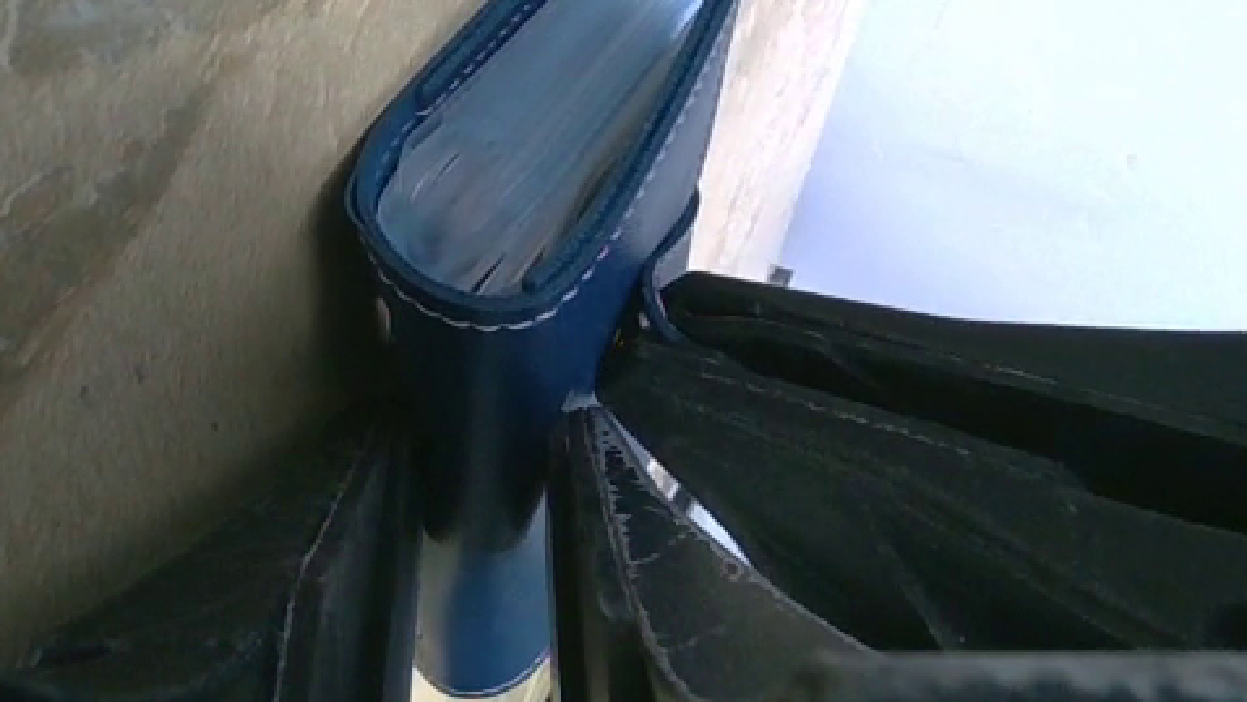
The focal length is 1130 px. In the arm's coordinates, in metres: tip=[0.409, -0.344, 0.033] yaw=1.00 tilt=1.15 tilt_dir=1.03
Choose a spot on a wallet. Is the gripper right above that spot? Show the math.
Wallet: at (496, 348)
Going straight down, the gripper lands at: (491, 415)
Gap right in the image ~ -0.010 m
Gap up in the image ~ 0.028 m
Image right, in the arm's axes = (cos(yaw), sin(yaw)) = (cos(1.00), sin(1.00)) = (0.540, 0.841)
Image up, in the arm's axes = (-sin(yaw), cos(yaw)) = (-0.841, 0.540)
Move = gap right * image right + gap up * image up = -0.010 * (0.540, 0.841) + 0.028 * (-0.841, 0.540) = (-0.029, 0.007) m
Goal = tip + move = (0.409, -0.344) + (-0.029, 0.007) = (0.380, -0.337) m
Distance to move = sqrt((-0.029)**2 + 0.007**2) = 0.030 m
Lined up (within 0.02 m)? 0.030 >= 0.02, so no
